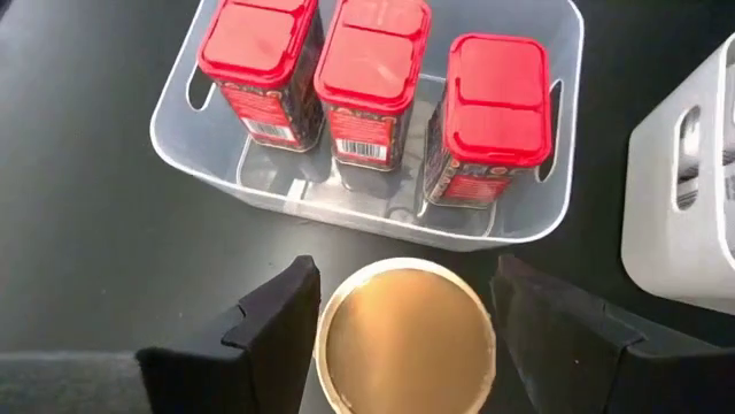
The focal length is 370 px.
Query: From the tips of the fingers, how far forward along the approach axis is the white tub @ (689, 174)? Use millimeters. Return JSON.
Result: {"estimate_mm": 89}
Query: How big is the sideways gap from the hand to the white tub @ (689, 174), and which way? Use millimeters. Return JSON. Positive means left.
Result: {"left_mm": -154}
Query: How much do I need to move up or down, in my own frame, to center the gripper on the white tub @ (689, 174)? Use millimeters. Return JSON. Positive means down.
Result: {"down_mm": -8}
